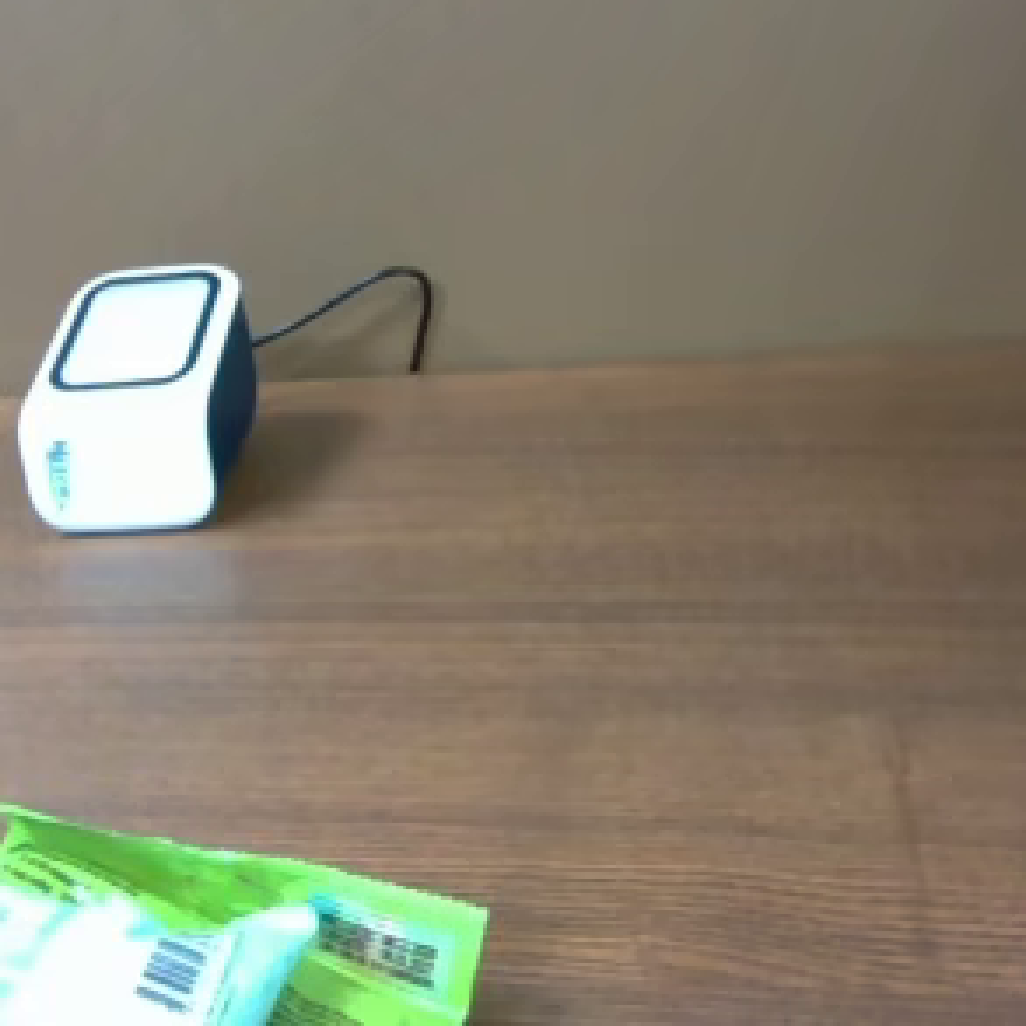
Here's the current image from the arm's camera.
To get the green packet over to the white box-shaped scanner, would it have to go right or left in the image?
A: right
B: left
B
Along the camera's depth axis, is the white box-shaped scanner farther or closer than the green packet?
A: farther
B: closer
A
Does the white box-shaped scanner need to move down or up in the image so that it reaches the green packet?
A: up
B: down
B
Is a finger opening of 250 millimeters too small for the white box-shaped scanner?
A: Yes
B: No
B
